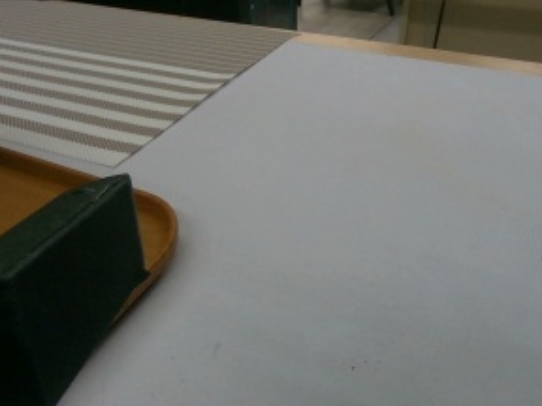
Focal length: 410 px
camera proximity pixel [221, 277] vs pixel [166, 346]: pixel [166, 346]
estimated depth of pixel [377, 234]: 196 mm
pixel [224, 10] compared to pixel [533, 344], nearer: pixel [533, 344]
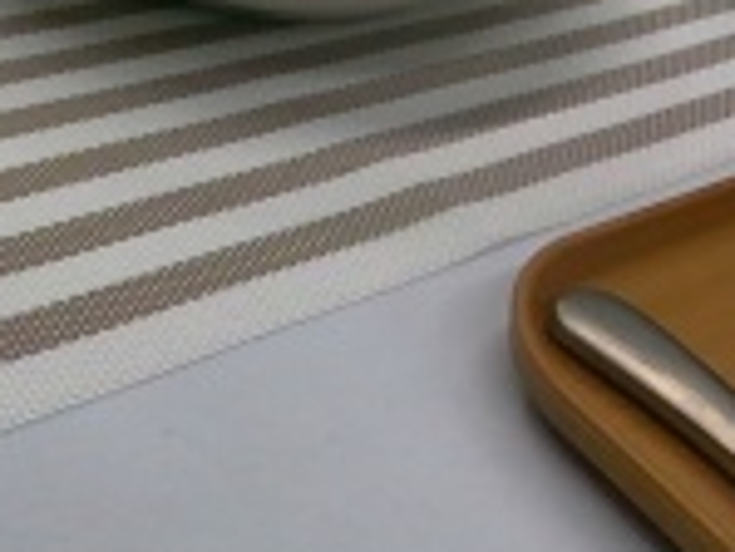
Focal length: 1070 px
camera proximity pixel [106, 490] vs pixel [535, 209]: pixel [106, 490]
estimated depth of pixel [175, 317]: 204 mm
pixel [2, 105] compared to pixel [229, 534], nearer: pixel [229, 534]
